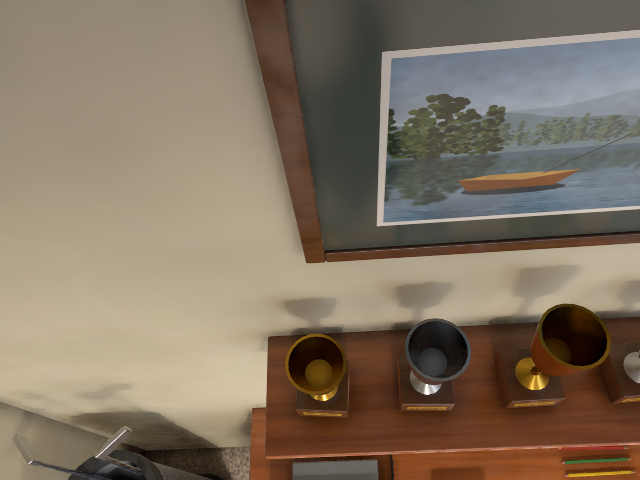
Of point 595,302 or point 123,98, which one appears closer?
point 123,98

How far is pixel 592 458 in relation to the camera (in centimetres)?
128.9

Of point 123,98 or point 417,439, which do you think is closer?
point 123,98

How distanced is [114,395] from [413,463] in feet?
2.57

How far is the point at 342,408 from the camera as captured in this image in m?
0.77

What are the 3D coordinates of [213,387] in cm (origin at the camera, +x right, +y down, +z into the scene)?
(-25.5, 35.3, 120.9)

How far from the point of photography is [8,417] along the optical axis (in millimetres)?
1300

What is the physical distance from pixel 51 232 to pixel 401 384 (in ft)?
1.75

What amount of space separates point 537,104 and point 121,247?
471 mm

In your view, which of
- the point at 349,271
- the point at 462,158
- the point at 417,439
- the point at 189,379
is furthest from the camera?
the point at 189,379

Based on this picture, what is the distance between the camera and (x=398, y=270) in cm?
67.7

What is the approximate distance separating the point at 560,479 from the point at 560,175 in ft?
3.61

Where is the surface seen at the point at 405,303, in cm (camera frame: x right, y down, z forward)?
(13.2, 9.8, 78.0)

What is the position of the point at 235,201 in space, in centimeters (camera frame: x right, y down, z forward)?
(-8.8, -4.0, 52.4)

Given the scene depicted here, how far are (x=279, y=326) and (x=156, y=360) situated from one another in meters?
0.31

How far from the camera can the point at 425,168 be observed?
0.46 metres

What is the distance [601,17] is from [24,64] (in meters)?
0.40

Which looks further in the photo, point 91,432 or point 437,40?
point 91,432

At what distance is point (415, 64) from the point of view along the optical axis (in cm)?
35.8

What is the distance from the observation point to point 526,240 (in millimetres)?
582

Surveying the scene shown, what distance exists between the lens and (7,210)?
0.53m

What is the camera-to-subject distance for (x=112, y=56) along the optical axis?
36.0cm

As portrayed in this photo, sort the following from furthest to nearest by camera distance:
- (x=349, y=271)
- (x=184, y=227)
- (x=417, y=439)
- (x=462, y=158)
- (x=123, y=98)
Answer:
1. (x=417, y=439)
2. (x=349, y=271)
3. (x=184, y=227)
4. (x=462, y=158)
5. (x=123, y=98)
